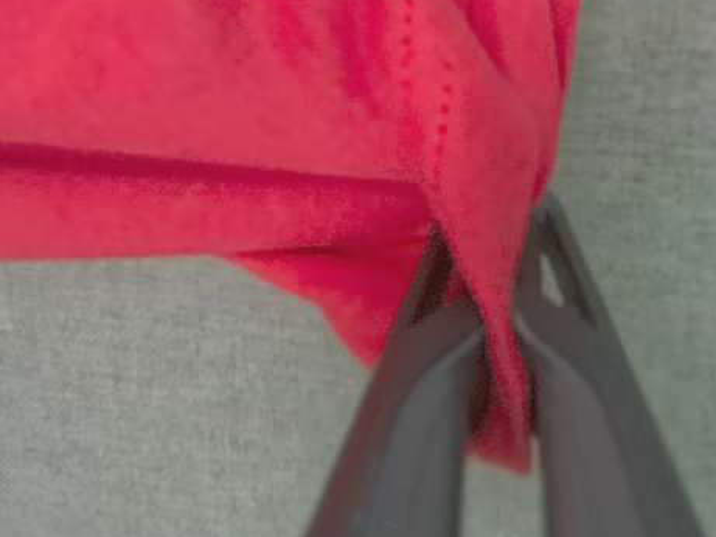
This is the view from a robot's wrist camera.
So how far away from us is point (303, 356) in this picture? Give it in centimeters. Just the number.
14
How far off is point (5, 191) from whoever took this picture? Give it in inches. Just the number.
5
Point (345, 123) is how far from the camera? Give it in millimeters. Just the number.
110
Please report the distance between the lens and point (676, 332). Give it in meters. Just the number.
0.13
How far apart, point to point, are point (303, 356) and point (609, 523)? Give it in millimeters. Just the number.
81
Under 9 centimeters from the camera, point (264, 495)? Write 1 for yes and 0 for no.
0
